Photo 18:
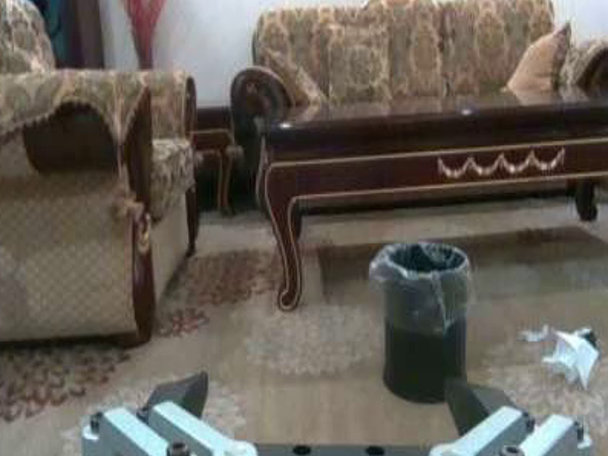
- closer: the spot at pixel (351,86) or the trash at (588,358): The trash at (588,358)
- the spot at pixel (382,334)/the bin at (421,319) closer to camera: The bin at (421,319)
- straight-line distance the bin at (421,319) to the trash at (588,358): 0.45 metres
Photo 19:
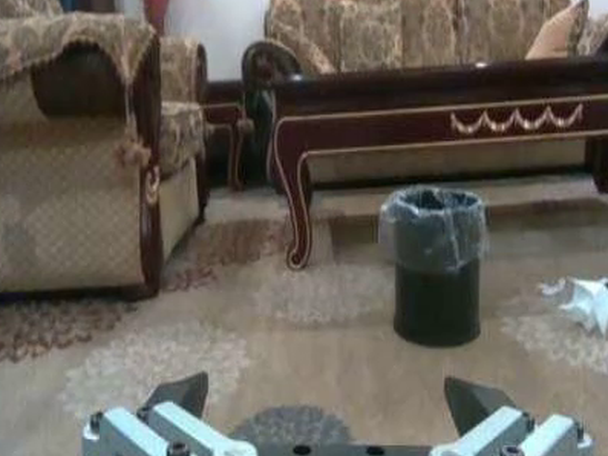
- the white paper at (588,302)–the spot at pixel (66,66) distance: 1.42 metres
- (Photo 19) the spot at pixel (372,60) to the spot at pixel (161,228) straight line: 1.74 metres
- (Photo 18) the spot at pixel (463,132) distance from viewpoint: 1.69 metres
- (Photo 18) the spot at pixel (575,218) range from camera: 2.49 metres
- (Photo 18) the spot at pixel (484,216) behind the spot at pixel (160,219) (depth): 0.82 metres
